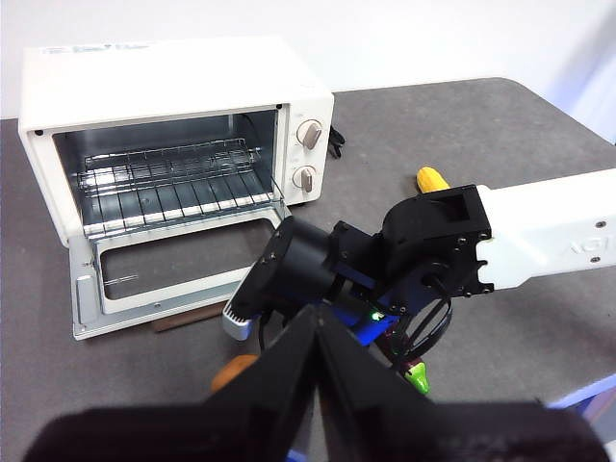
**I want to know how far pixel (x=509, y=88) is from the camera.**
About 1132mm.

**I want to know how far pixel (x=547, y=45) is from the camera.**
About 1187mm.

**I want to know how far pixel (x=490, y=258) is from the camera.**
About 323mm.

**I want to know how far pixel (x=422, y=378) is from the camera.**
About 488mm.

**I want to know how far pixel (x=32, y=358) is from the camera.**
About 479mm.

**I want to know how far pixel (x=182, y=21) is from the camera.**
About 818mm.

